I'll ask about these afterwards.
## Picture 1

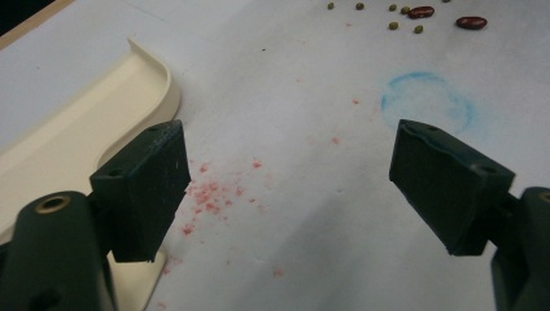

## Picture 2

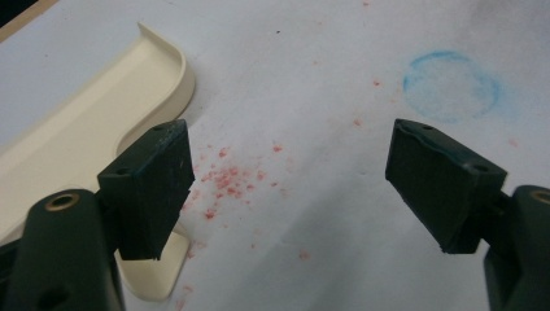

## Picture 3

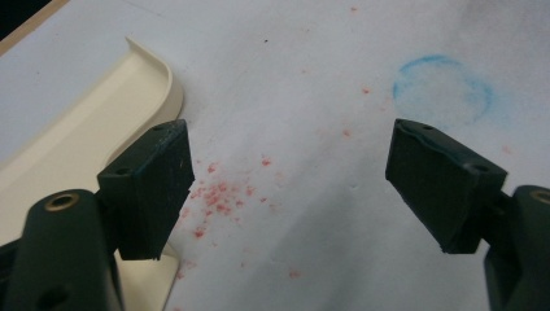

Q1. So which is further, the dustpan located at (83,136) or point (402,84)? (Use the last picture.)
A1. Looks like the dustpan located at (83,136).

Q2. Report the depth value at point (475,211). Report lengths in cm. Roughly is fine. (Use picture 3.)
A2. Around 7 cm.

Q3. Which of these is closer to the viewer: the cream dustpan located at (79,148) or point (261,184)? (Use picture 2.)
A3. Point (261,184).

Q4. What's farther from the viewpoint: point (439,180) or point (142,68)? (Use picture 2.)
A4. Point (142,68) is deeper.

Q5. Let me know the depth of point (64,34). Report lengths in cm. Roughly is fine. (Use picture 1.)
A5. Its depth is about 29 cm.

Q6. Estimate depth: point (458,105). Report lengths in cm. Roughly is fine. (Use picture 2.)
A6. The camera is 14 cm from point (458,105).

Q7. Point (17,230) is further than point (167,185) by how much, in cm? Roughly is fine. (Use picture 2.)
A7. 8 cm more distance.

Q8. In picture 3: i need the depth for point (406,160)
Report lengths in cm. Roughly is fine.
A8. Its depth is about 9 cm.

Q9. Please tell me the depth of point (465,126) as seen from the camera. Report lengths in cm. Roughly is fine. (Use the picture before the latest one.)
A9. Around 14 cm.

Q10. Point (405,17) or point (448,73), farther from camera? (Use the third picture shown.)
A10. Point (405,17), it's more distant.

